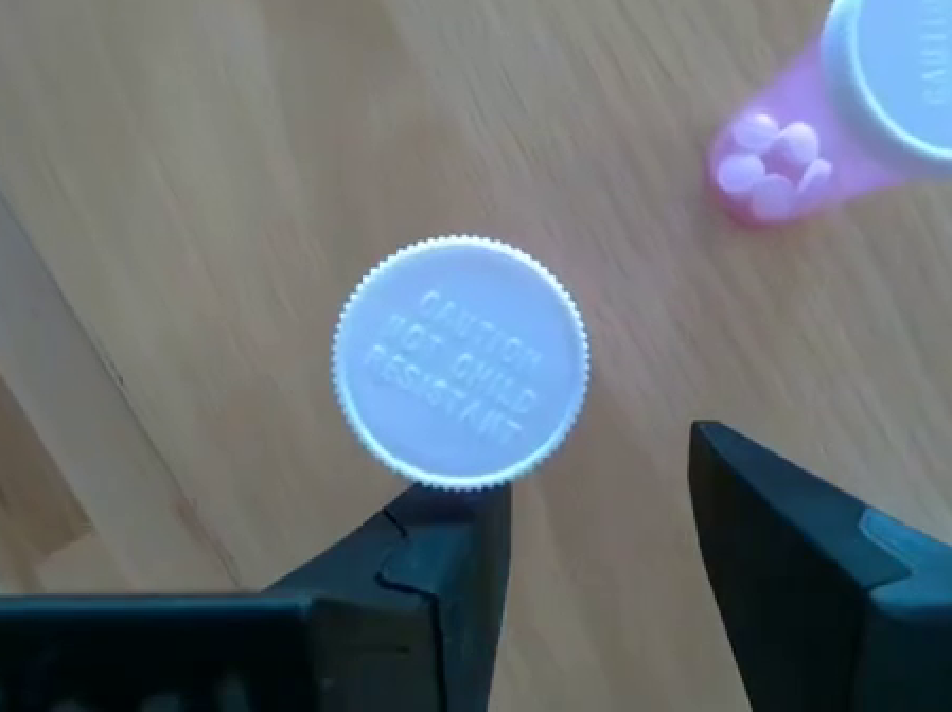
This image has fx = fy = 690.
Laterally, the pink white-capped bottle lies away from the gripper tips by 3 centimeters right.
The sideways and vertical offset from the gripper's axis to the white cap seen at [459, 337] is 2 centimeters left and 3 centimeters up.
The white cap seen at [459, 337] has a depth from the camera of 7 centimeters.
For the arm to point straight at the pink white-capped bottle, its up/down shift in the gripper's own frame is 6 centimeters up.
